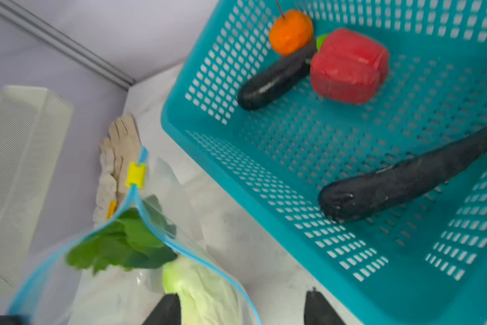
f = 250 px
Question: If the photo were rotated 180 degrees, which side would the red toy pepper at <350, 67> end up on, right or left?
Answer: Left.

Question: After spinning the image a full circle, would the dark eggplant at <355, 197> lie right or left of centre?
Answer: Right.

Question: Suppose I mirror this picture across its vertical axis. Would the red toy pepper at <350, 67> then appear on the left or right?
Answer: Left.

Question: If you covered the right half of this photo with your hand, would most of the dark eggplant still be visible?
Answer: No.

